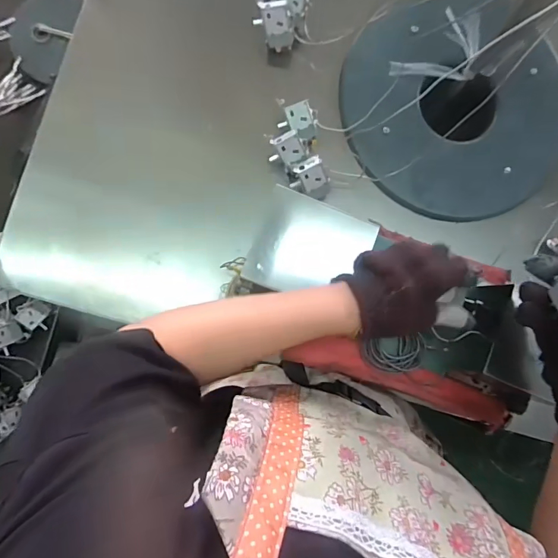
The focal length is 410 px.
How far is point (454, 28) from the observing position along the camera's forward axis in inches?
20.96

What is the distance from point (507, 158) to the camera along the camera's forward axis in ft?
1.754

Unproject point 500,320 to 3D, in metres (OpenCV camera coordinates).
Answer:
(0.283, 0.053, 0.501)

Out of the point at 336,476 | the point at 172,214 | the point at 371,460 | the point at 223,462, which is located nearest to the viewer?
the point at 223,462

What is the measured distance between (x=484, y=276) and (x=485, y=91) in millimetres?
247

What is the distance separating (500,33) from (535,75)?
0.341ft

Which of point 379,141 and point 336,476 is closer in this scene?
point 336,476

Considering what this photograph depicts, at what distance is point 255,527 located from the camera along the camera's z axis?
21.3cm

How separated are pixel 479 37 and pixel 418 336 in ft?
1.254

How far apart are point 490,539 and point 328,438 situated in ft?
0.426

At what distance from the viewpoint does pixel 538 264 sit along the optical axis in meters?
0.364

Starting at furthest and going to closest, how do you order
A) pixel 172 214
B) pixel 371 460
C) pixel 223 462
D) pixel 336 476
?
pixel 172 214, pixel 371 460, pixel 336 476, pixel 223 462

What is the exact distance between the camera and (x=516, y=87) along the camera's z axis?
1.792ft

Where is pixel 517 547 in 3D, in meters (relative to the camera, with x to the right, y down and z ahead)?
(0.175, 0.196, 0.281)

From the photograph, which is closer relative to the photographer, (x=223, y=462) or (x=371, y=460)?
(x=223, y=462)

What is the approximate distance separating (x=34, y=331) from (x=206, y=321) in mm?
433

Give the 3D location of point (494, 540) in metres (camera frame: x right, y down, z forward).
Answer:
(0.149, 0.180, 0.266)

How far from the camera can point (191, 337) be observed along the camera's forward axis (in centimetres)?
37.0

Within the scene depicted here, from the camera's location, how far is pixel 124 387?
0.286 metres

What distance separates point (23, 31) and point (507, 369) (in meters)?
0.893

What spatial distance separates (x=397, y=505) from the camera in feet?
0.884

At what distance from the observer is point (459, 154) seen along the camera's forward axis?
53.2 centimetres

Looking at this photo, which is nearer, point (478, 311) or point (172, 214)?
point (478, 311)
